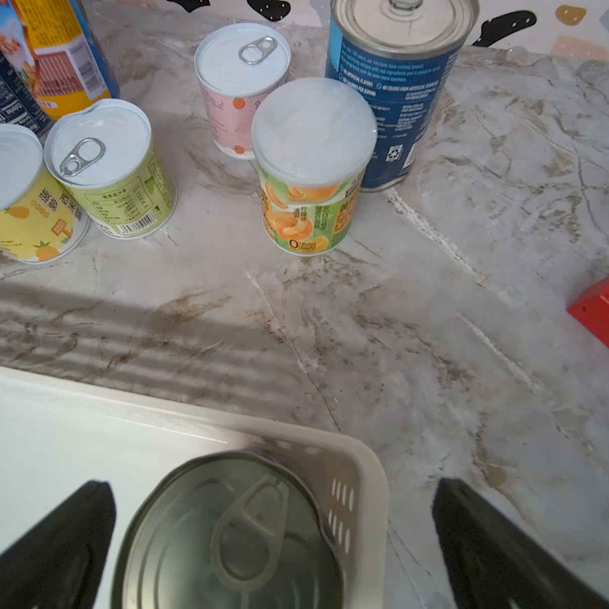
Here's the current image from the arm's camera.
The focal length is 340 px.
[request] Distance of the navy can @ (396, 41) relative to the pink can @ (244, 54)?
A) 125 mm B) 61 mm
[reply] A)
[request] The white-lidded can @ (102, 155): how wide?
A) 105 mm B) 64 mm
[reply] B)
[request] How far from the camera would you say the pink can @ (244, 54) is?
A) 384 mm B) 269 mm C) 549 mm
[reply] B)
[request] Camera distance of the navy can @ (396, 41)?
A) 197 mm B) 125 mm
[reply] A)
